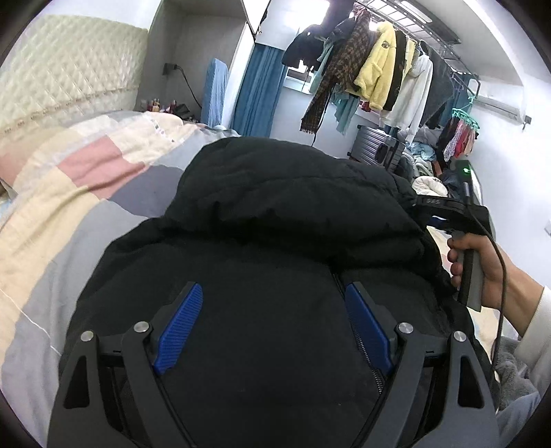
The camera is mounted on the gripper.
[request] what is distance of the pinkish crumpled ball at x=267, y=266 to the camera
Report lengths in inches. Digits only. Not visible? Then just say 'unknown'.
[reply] unknown
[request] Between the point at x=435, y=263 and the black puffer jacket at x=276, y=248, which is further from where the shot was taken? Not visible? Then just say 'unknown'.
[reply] point at x=435, y=263
